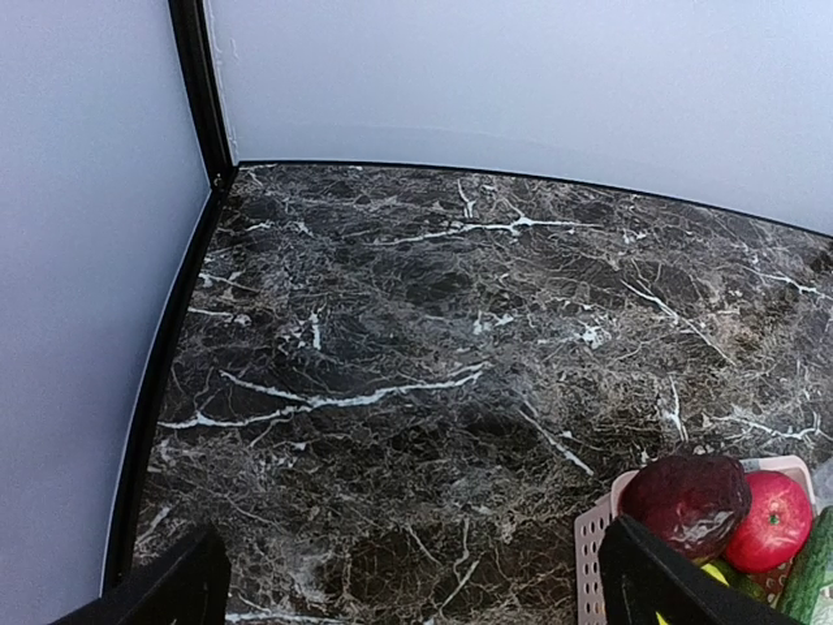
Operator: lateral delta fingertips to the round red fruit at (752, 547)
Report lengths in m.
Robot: right: 0.226 m
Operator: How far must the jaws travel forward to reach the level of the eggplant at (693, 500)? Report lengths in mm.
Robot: 72 mm
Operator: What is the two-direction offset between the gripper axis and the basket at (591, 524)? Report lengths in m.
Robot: right: 0.130 m / down: 0.162 m
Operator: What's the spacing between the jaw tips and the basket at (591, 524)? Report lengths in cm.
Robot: 24.5 cm
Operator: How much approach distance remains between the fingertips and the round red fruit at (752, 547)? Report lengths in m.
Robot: 0.062 m
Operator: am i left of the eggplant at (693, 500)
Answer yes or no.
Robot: yes
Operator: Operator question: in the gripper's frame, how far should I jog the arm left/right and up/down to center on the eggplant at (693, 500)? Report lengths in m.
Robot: right: 0.151 m / down: 0.081 m
